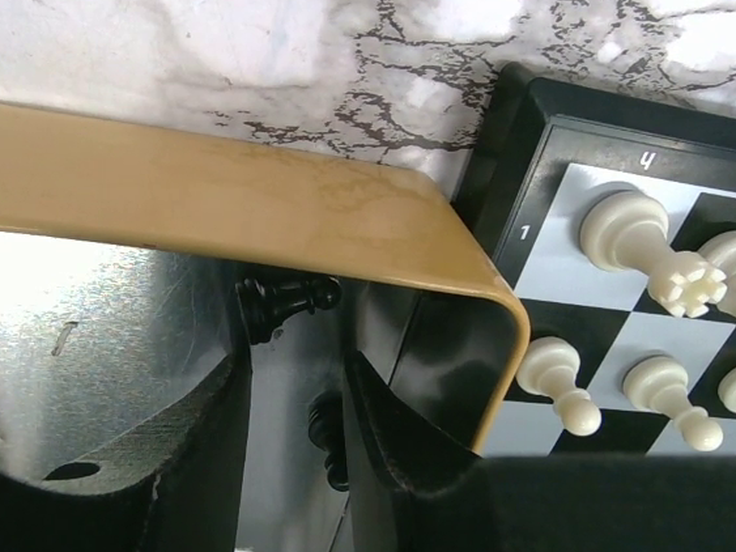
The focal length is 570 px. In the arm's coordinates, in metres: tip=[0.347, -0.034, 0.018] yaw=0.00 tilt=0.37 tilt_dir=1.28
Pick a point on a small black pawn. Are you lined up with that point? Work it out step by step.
Small black pawn: at (273, 302)
Going straight down, the gripper lands at: (294, 355)
Gap right in the image ≈ -0.005 m
Gap up in the image ≈ 0.019 m
Image right, in the arm's axes = (cos(yaw), sin(yaw)) = (cos(0.00), sin(0.00)) = (1.000, 0.000)
Image up, in the arm's axes = (-sin(yaw), cos(yaw)) = (0.000, 1.000)
Move = gap right × image right + gap up × image up = -0.005 × (1.000, 0.000) + 0.019 × (0.000, 1.000) = (-0.005, 0.019) m
Goal = tip + move = (0.347, -0.034) + (-0.005, 0.019) = (0.342, -0.015) m
Length of the move = √((-0.005)² + 0.019²) = 0.01965 m
Lined up (within 0.02 m)? 0.01965 < 0.02, so yes
